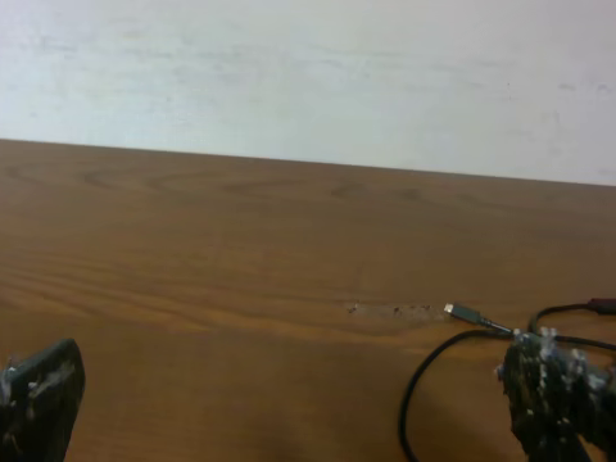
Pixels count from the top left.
viewer distance to the point at (x=551, y=89) (mm): 540
farther from camera (the point at (x=513, y=100) vs the point at (x=331, y=217)): point at (x=513, y=100)
the point at (x=232, y=417) camera depth (mm): 262
